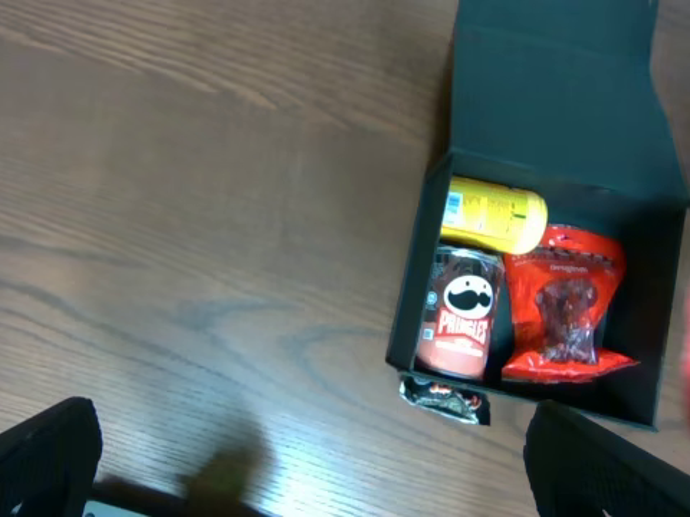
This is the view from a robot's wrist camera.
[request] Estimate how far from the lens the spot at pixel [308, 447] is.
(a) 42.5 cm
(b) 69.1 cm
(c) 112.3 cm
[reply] a
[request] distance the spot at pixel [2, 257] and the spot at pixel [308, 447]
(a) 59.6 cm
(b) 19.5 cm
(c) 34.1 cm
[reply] c
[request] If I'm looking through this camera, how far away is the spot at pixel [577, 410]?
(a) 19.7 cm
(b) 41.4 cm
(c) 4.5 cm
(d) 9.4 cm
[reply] b
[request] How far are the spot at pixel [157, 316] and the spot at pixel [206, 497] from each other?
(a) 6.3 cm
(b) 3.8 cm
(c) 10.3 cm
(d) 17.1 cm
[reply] d
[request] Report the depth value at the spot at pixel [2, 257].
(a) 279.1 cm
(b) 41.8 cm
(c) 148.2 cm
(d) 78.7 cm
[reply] b
